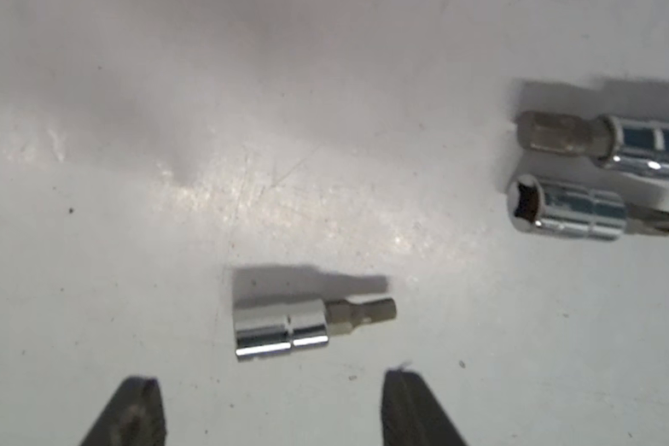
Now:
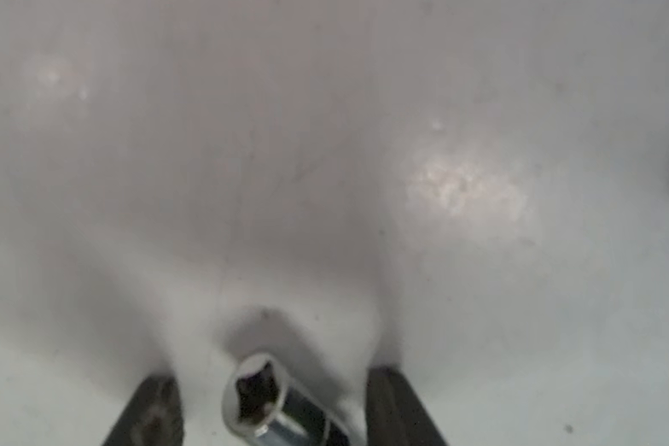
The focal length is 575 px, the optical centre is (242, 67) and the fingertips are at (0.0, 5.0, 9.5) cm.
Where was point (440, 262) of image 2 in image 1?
[364, 240]
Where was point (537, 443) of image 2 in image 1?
[442, 377]
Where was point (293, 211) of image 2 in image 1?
[271, 208]
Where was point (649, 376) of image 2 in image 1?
[507, 318]
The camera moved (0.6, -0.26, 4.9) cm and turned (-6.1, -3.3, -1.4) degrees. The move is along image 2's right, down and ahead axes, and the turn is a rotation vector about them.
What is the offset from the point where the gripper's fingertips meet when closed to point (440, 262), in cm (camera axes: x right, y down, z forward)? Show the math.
Same point in image 1: (364, 240)
Lens distortion: small
Without the rotation = (364, 240) rotated by (6.1, 3.3, 1.4) degrees = (392, 180)
Shift in y = 180 − 262 = -82 px
Pixels from centre = 180 − 67 = 113 px
Depth = (focal length × move down − pixels from centre × move ahead) ÷ shift = (575 × (-0.26) − 113 × 4.9) ÷ (-82) = (-149.5 − 553.7) ÷ (-82) = -703.2 ÷ (-82) = 8.6 cm
Right of the camera ≈ 3.0 cm
Down from the camera ≈ 2.7 cm
Offset = (right, down, depth) − fingertips = (3.0, 2.7, 8.6) − (0.0, 5.0, 9.5) = (3.0, -2.3, -0.9) cm
Between the fingers? no
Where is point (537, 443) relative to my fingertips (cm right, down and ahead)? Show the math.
Same point in image 1: (442, 377)
Lens distortion: small
Without the rotation = (442, 377) rotated by (6.1, 3.3, 1.4) degrees = (462, 312)
Shift in y = 312 − 443 = -131 px
Pixels from centre = 312 − 67 = 245 px
Depth = (focal length × move down − pixels from centre × move ahead) ÷ shift = (575 × (-0.26) − 245 × 4.9) ÷ (-131) = (-149.5 − 1200.5) ÷ (-131) = -1350 ÷ (-131) = 10.3 cm
Right of the camera ≈ 5.3 cm
Down from the camera ≈ 6.3 cm
Offset = (right, down, depth) − fingertips = (5.3, 6.3, 10.3) − (0.0, 5.0, 9.5) = (5.3, 1.3, 0.8) cm
Between the fingers? no
